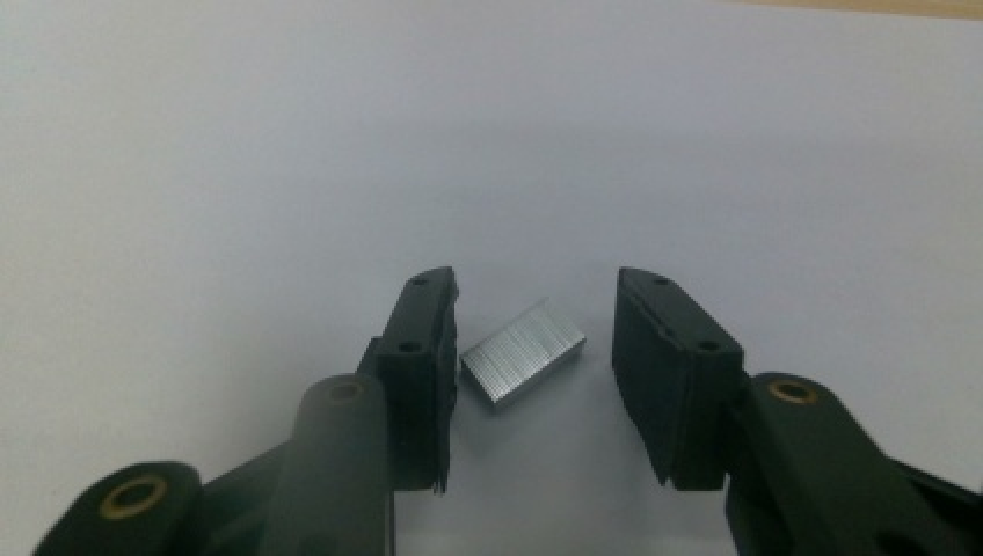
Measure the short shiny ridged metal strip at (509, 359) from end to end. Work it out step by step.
Physical span: about 2.4 cm
Endpoints: (478, 383), (567, 317)
Span in the image = sqrt((567 - 478)^2 + (383 - 317)^2) = 111 px
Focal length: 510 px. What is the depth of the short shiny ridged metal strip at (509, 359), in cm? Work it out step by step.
Depth = focal length * physical span / span in the image = 510 * 2.4 / 111 = 11.0 cm
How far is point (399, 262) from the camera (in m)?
0.122
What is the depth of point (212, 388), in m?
0.107
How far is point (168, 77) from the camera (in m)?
0.156
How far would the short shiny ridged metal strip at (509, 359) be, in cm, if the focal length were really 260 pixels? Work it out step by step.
Depth = focal length * physical span / span in the image = 260 * 2.4 / 111 = 5.6 cm
